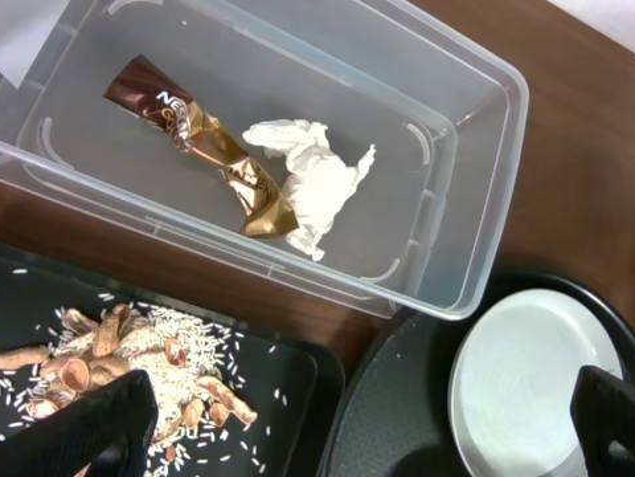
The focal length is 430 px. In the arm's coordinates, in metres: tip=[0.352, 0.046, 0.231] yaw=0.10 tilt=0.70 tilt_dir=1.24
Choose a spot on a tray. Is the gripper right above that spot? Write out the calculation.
Tray: at (0, 302)
Going straight down, the gripper lands at: (259, 336)
Gap right in the image ≈ -0.160 m
Gap up in the image ≈ 0.022 m
Image right, in the arm's axes = (cos(yaw), sin(yaw)) = (cos(0.10), sin(0.10)) = (0.995, 0.100)
Image up, in the arm's axes = (-sin(yaw), cos(yaw)) = (-0.100, 0.995)
Move = gap right · image right + gap up · image up = -0.160 · (0.995, 0.100) + 0.022 · (-0.100, 0.995) = (-0.161, 0.006) m
New position = tip + move = (0.352, 0.046) + (-0.161, 0.006) = (0.191, 0.052) m
Distance to move = √((-0.161)² + 0.006²) = 0.161 m
Lined up (within 0.02 m)? 0.161 ≥ 0.02, so no
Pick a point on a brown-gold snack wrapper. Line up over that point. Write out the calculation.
Brown-gold snack wrapper: at (144, 92)
Going straight down, the gripper lands at: (259, 336)
Gap right in the image ≈ -0.084 m
Gap up in the image ≈ 0.157 m
Image right, in the arm's axes = (cos(yaw), sin(yaw)) = (cos(0.10), sin(0.10)) = (0.995, 0.100)
Image up, in the arm's axes = (-sin(yaw), cos(yaw)) = (-0.100, 0.995)
Move = gap right · image right + gap up · image up = -0.084 · (0.995, 0.100) + 0.157 · (-0.100, 0.995) = (-0.099, 0.148) m
New position = tip + move = (0.352, 0.046) + (-0.099, 0.148) = (0.253, 0.194) m
Distance to move = √((-0.099)² + 0.148²) = 0.178 m
Lined up before the move (within 0.02 m)? 0.178 ≥ 0.02, so no
